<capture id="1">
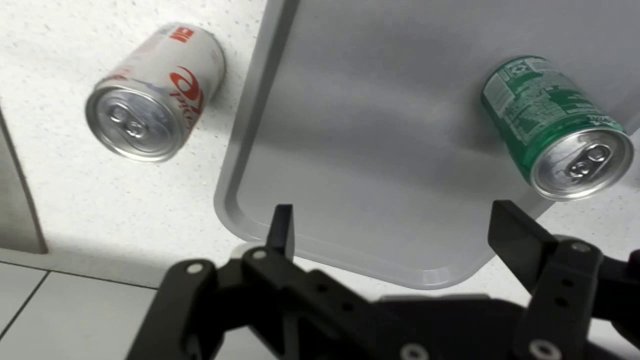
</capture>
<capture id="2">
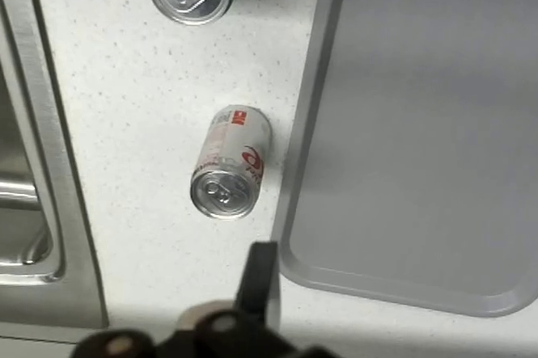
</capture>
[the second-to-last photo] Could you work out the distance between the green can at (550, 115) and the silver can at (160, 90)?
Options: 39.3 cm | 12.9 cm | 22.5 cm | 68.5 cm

22.5 cm

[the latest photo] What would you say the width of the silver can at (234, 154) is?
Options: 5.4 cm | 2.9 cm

5.4 cm

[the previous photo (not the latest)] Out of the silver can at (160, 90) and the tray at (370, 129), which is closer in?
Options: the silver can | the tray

the silver can

